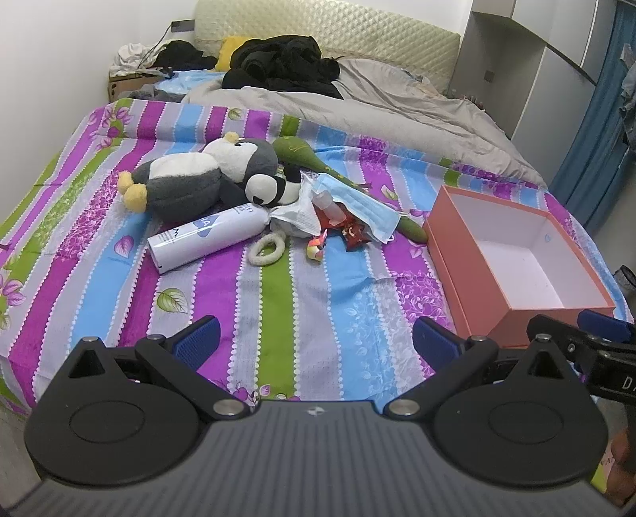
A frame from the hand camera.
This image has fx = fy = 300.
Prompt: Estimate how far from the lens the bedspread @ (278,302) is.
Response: Roughly 16.3 inches.

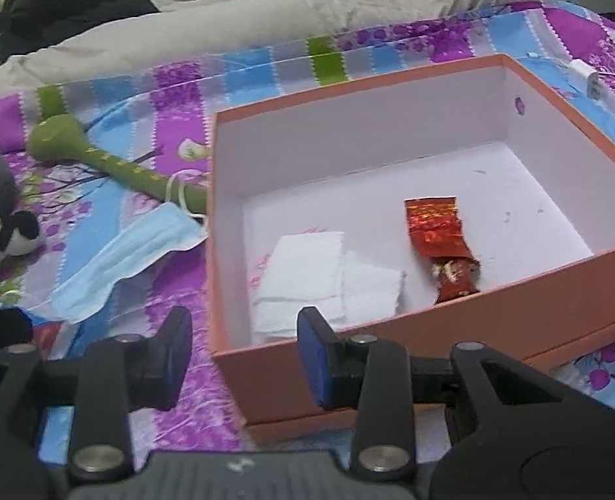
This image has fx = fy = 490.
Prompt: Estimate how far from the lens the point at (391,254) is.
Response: Roughly 18.4 inches.

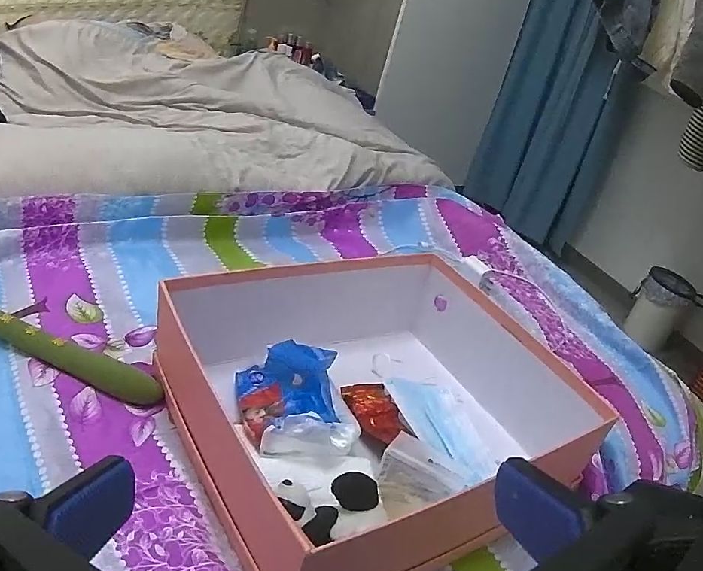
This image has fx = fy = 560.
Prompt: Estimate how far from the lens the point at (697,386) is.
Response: Roughly 63.5 inches.

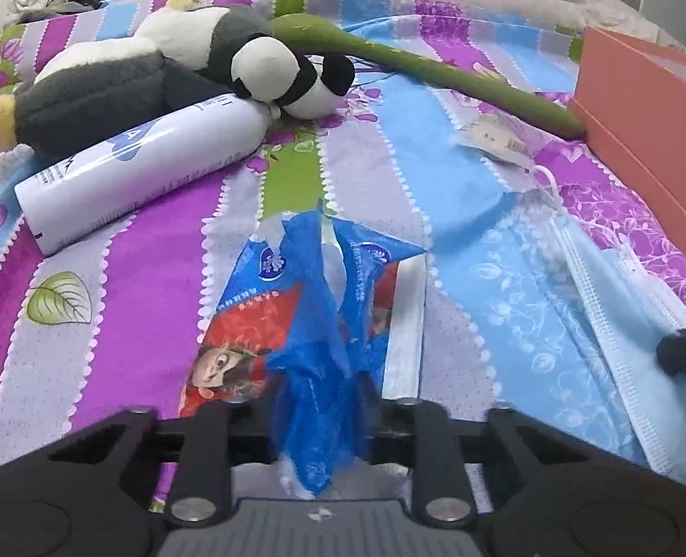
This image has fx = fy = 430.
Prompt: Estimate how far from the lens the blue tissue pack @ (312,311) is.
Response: Roughly 6.4 inches.

